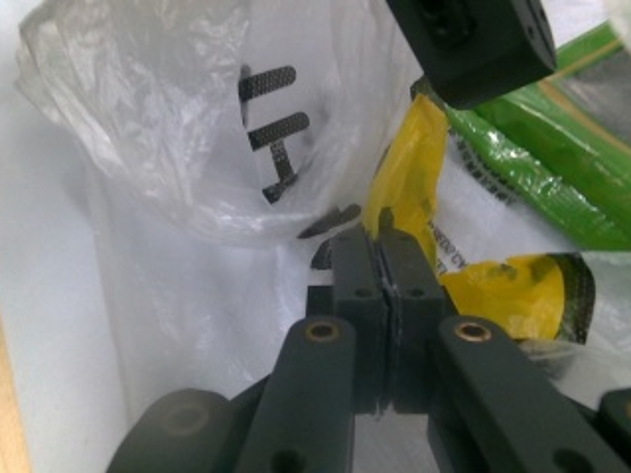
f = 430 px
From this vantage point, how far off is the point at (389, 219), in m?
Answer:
~0.112 m
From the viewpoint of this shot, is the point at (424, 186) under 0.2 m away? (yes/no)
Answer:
yes
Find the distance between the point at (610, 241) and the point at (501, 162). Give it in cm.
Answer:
~4.2 cm
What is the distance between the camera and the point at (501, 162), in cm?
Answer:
~14.7 cm
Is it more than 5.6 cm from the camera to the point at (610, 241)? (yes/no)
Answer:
yes
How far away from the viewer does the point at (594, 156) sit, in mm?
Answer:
~132 mm
